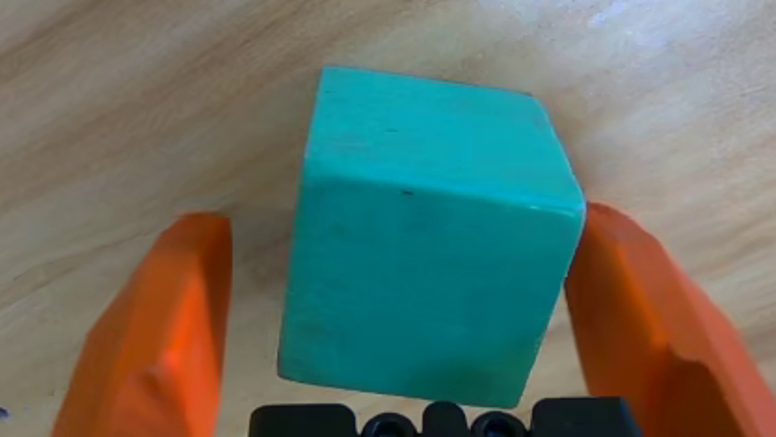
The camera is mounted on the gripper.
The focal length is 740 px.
Question: Would the teal-green cube go between two walls 8cm apart?
A: Yes
B: No
Answer: A: Yes

Question: i need the depth for the teal-green cube
A: 5.6cm
B: 10.2cm
C: 18.5cm
D: 33.5cm
Answer: B: 10.2cm

